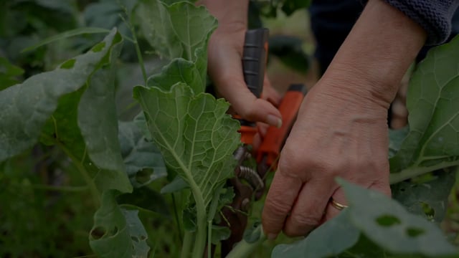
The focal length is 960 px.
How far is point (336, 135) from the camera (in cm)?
65.0
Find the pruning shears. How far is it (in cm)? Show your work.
Pixel: (249, 130)
Edges: (224, 254), (267, 29)
Size in the image = √((267 − 224)² + (254 − 29)²) = 229 px
Actual size ≈ 18.5 cm
Depth = focal length × actual size / size in the image = 960 × 18.5 / 229 = 77.6 cm
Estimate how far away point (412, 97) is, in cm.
72.1
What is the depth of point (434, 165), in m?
0.736
